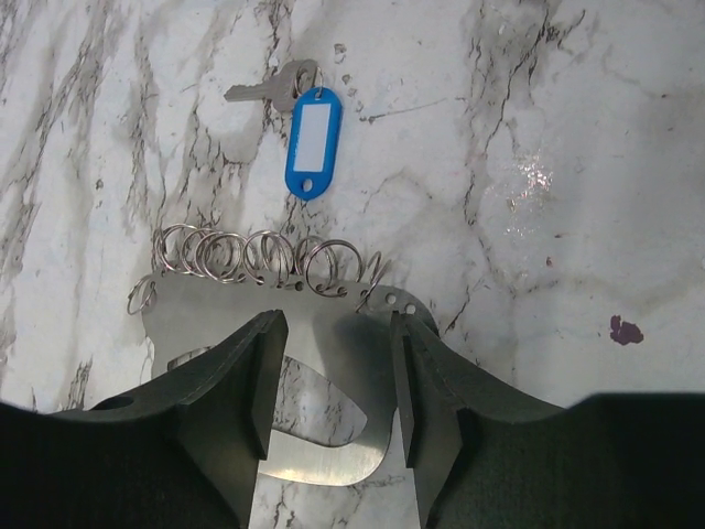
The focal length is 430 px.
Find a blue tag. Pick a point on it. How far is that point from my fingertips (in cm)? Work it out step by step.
Where the fingertips would meet: pixel (336, 324), depth ≈ 14.9 cm
Blue tag: pixel (320, 109), depth ≈ 18.5 cm
Ahead = object depth − fingertip depth = 18.5 − 14.9 = 3.6 cm
Right of the fingertips ≈ -0.9 cm
Down from the fingertips ≈ -8.8 cm
Straight-line distance = √(ahead² + right² + down²) = √(3.6² + (-0.9)² + (-8.8)²) = 9.6 cm
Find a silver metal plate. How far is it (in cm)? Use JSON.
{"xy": [194, 313], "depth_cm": 20.6}
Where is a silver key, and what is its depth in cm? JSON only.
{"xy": [294, 79], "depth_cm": 19.6}
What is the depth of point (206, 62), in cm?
22.8
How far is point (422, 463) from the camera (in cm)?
10.1
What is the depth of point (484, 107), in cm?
15.8
